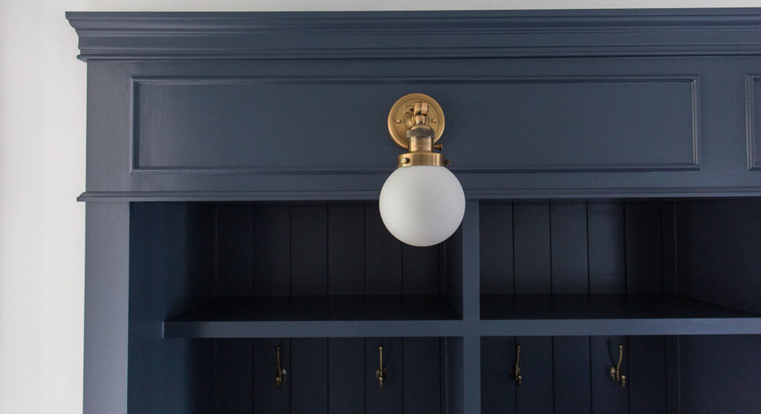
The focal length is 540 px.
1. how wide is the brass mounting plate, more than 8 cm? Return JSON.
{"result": true}
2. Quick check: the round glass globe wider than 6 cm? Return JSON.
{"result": true}
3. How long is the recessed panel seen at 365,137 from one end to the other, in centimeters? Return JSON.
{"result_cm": 119.2}
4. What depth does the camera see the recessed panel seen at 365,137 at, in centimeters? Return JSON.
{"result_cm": 115.7}
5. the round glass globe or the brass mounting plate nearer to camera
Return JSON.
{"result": "round glass globe"}
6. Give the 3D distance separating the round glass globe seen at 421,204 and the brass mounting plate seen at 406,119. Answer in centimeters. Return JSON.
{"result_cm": 31.5}
